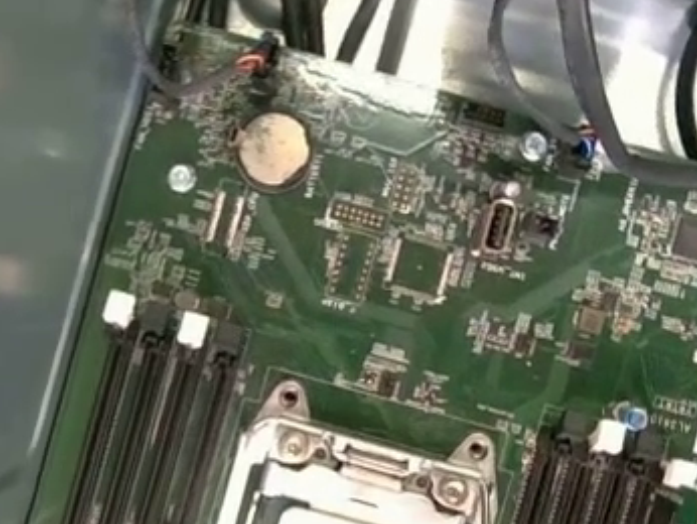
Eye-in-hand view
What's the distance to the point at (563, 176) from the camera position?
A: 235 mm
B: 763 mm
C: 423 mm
A
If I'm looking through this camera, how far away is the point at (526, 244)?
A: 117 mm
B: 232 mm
B
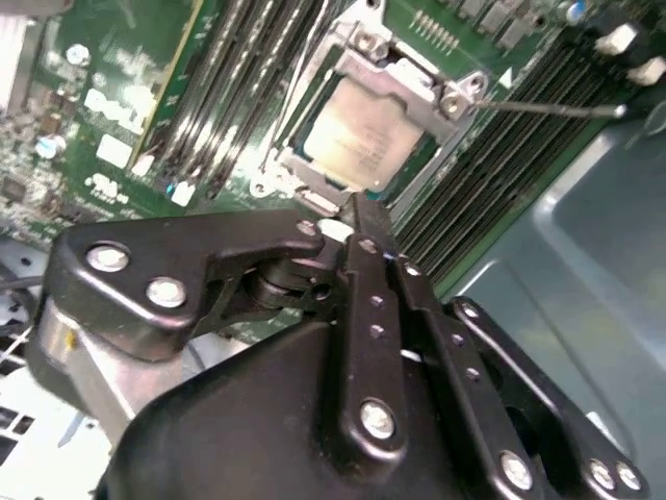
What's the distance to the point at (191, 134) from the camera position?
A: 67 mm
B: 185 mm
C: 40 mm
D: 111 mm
B
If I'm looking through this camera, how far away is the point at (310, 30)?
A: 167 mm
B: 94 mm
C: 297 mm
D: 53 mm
A
